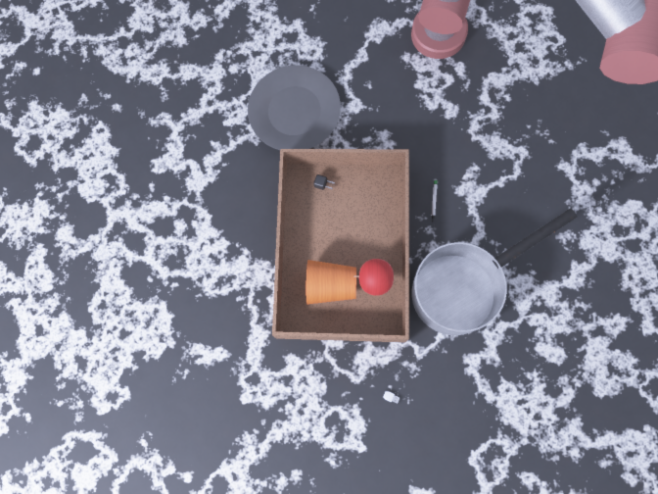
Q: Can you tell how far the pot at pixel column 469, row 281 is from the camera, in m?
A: approximately 1.35 m
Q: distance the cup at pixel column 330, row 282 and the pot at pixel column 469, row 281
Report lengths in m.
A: approximately 0.29 m
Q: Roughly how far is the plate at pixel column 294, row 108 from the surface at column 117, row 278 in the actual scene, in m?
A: approximately 0.53 m
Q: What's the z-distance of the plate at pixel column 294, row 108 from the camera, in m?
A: approximately 1.45 m
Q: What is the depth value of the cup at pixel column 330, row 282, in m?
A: approximately 1.28 m
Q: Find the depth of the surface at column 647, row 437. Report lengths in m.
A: approximately 1.27 m
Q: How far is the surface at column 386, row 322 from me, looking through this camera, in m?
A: approximately 1.34 m
